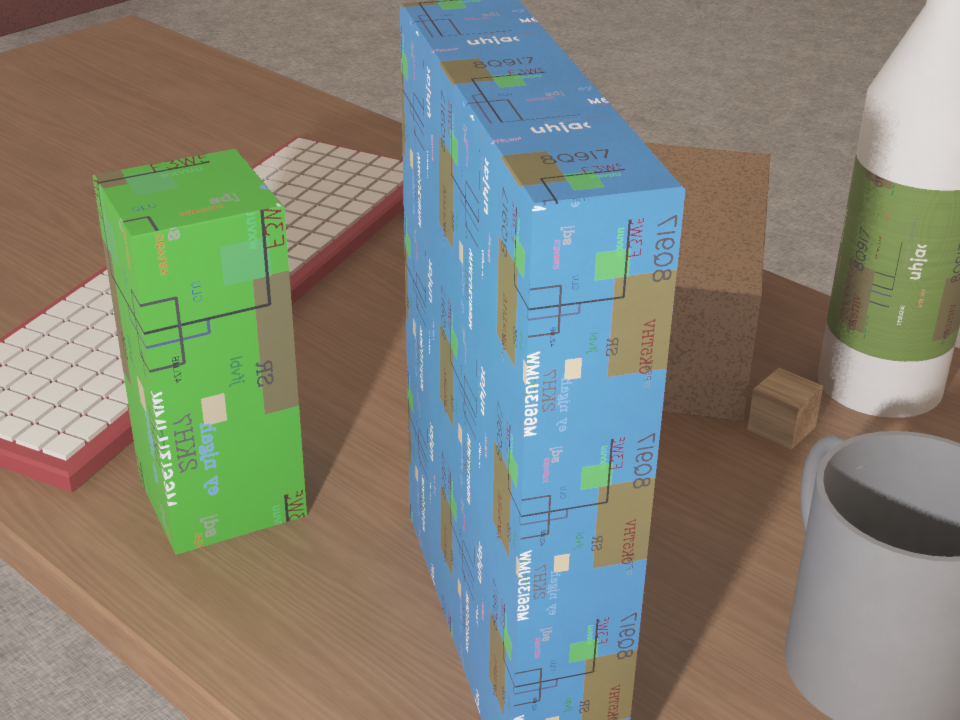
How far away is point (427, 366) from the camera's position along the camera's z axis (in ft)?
2.082

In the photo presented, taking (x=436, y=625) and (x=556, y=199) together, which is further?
(x=436, y=625)

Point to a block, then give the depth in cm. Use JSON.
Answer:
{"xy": [784, 408], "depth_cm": 78.6}

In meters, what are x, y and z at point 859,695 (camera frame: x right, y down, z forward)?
(0.168, 0.148, 0.610)

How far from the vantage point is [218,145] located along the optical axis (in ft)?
3.718

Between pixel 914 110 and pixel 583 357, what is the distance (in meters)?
0.349

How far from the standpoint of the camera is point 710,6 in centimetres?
373.8

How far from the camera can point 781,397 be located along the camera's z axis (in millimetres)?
788

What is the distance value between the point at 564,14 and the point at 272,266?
3.160m

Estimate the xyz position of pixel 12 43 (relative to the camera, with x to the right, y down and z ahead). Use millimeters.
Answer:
(-1165, -789, 3442)

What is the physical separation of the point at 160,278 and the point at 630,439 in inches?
9.81

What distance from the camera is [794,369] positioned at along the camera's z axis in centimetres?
86.5

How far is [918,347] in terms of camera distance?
79.6cm

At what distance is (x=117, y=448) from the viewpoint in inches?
30.71

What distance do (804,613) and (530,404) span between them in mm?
222

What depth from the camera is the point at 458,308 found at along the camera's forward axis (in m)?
0.554

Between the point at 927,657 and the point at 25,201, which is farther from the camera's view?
the point at 25,201
